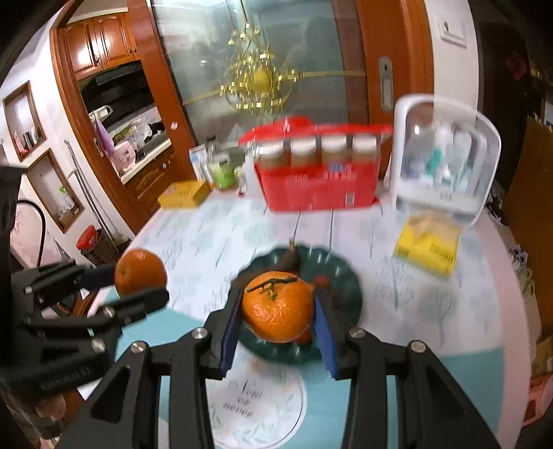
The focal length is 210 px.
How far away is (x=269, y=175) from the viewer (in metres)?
0.450

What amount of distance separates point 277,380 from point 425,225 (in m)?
0.367

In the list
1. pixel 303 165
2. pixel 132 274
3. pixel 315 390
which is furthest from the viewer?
pixel 303 165

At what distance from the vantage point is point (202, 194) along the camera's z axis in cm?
66.6

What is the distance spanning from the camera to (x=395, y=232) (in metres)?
0.432

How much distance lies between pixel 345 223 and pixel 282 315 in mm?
426

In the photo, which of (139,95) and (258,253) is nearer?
(258,253)

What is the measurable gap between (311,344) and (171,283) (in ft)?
1.130

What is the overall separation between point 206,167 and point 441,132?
69.2 centimetres

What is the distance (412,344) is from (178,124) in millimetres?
823

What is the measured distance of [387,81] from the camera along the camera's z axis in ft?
1.244

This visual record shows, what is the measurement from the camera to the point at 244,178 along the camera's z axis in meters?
0.619

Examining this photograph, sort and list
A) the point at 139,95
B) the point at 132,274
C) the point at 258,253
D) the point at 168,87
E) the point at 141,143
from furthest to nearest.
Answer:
the point at 139,95
the point at 141,143
the point at 168,87
the point at 258,253
the point at 132,274

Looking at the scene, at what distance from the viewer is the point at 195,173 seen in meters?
0.711

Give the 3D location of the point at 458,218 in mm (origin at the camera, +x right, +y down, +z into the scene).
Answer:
(427, -44, 362)

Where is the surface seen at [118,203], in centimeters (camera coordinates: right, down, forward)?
(-103.7, -22.4, 107.9)

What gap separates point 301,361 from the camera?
275mm

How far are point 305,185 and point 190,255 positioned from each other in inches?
12.99

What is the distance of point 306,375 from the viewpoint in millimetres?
275

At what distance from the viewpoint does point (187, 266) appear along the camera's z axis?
0.480 metres

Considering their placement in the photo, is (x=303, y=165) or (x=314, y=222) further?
(x=314, y=222)

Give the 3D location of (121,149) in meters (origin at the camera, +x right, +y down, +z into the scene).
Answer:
(-1.101, -0.621, 1.095)

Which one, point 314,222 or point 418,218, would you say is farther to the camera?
point 314,222
